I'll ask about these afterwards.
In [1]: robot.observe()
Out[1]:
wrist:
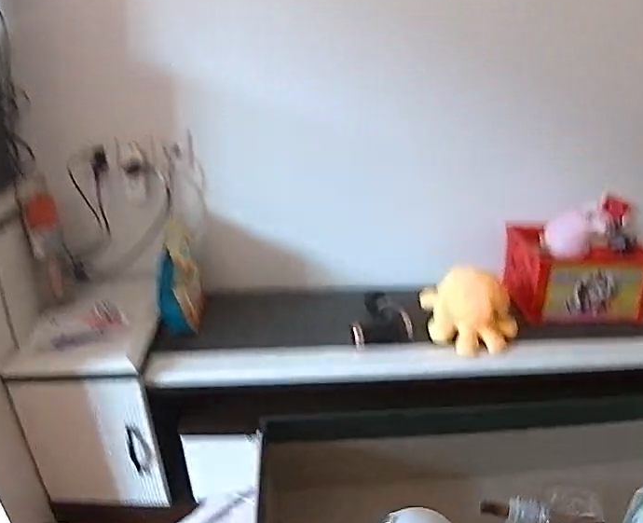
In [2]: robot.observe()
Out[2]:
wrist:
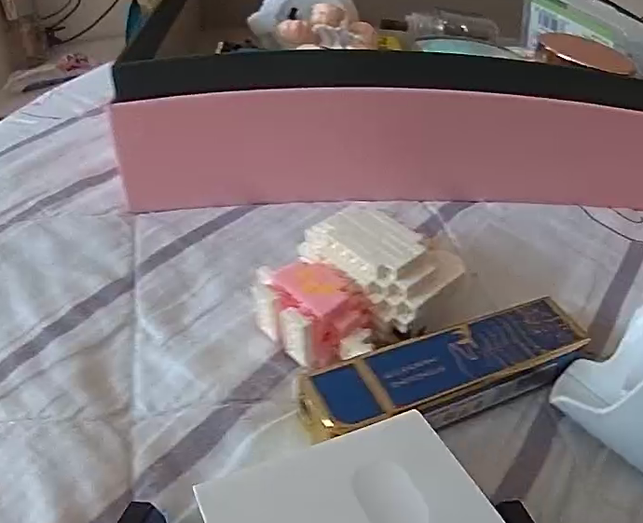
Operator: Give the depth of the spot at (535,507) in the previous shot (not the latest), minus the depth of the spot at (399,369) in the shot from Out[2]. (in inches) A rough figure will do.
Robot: 6 in.
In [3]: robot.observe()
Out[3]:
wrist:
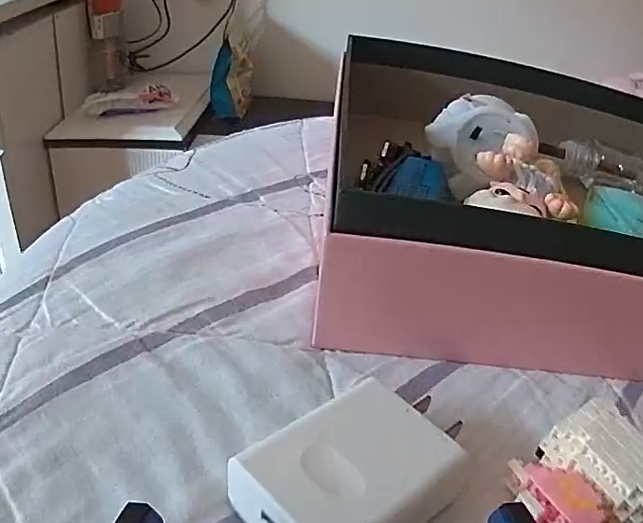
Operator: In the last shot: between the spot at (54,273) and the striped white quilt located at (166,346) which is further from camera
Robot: The spot at (54,273).
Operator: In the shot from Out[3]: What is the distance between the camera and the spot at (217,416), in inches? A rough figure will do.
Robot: 6 in.
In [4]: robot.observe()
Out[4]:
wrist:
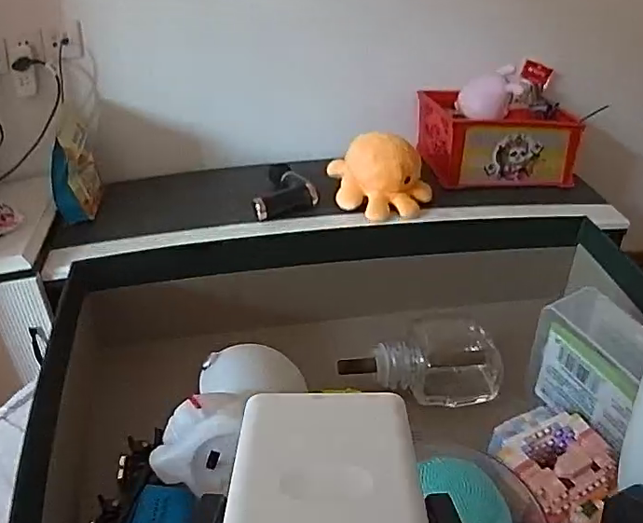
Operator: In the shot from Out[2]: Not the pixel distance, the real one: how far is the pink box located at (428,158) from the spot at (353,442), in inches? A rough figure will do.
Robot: 5 in.
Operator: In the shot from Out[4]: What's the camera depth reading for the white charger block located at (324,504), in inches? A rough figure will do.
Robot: 4 in.
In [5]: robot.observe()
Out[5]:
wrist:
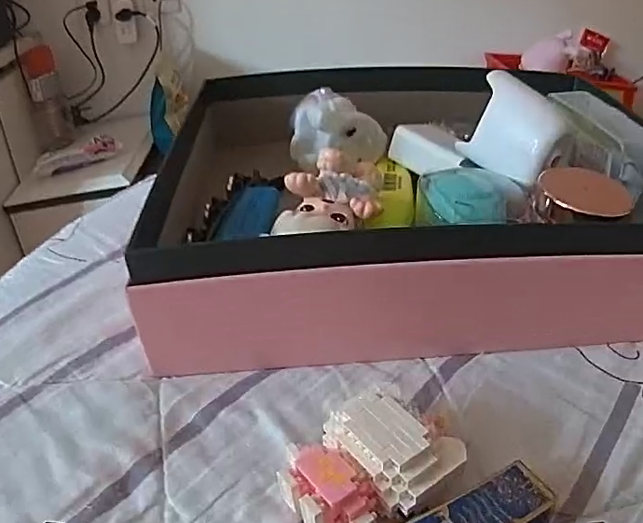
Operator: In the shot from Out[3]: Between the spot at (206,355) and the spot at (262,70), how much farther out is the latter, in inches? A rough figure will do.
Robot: 46 in.
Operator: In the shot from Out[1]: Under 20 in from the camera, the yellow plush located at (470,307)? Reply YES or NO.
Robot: NO.
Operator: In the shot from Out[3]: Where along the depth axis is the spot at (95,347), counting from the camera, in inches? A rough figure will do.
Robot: 7 in.
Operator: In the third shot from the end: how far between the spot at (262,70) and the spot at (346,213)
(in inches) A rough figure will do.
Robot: 50 in.
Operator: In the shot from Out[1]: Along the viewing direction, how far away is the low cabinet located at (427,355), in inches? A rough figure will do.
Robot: 43 in.
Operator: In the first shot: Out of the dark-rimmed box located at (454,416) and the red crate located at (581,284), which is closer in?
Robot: The dark-rimmed box.
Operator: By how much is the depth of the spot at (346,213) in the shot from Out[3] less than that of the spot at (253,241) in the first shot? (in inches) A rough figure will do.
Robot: 46 in.
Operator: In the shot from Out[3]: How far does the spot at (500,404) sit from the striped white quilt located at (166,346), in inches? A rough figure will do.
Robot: 4 in.
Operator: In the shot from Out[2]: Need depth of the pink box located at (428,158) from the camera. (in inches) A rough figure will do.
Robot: 8 in.
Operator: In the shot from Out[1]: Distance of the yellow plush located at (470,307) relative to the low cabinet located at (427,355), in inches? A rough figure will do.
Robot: 5 in.
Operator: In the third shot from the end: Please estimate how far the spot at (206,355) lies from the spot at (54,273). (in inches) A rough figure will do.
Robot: 3 in.
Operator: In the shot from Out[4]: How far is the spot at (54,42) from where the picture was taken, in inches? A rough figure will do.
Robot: 42 in.
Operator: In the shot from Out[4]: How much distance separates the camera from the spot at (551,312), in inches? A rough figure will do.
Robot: 9 in.
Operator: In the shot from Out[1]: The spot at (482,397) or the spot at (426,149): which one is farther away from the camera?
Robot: The spot at (426,149).
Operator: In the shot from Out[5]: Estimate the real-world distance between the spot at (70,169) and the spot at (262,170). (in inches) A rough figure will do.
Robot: 37 in.
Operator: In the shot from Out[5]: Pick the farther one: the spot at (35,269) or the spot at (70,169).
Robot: The spot at (70,169).
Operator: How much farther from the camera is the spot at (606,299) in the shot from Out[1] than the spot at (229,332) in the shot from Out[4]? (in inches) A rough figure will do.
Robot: 35 in.
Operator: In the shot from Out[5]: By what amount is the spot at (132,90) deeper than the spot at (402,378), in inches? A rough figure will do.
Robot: 44 in.
